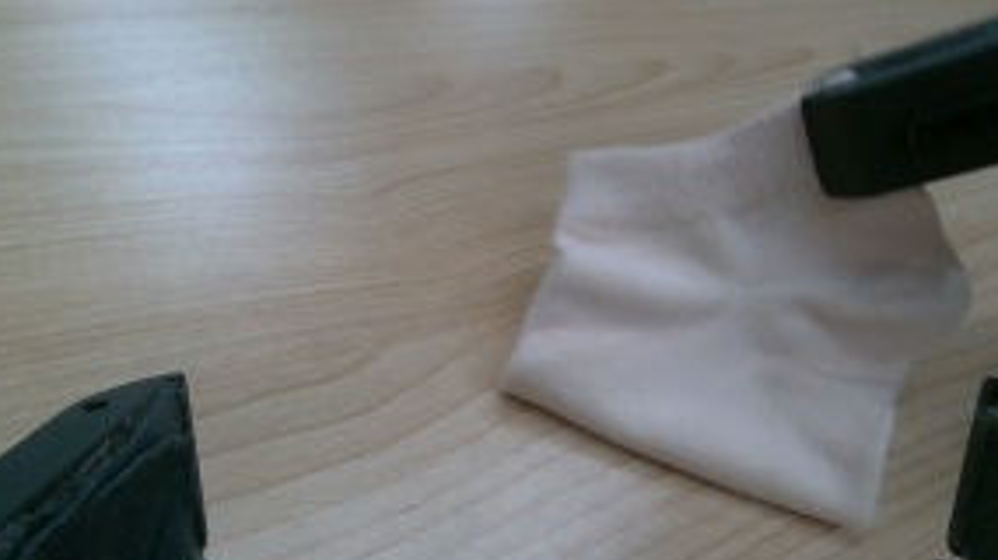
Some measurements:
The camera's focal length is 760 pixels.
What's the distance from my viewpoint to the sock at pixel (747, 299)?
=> Maybe 168mm.
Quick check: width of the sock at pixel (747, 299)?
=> Maybe 85mm.
